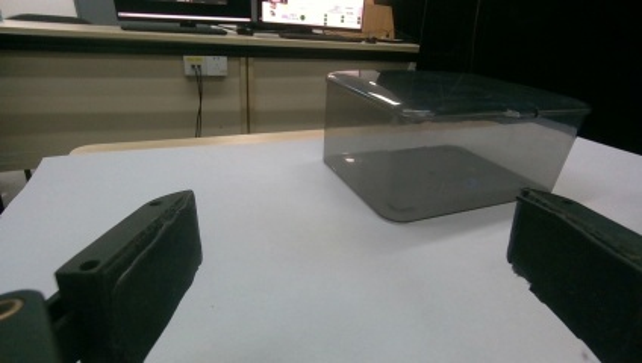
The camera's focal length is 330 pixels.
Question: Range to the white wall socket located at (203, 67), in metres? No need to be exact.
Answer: Around 1.33 m.

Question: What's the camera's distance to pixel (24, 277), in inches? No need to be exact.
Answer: Looks like 8 in.

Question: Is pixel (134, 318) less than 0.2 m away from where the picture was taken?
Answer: yes

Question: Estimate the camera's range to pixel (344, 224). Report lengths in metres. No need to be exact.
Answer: 0.28 m.

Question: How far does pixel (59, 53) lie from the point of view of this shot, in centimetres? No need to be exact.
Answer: The depth is 114 cm.

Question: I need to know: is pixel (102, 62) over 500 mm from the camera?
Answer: yes

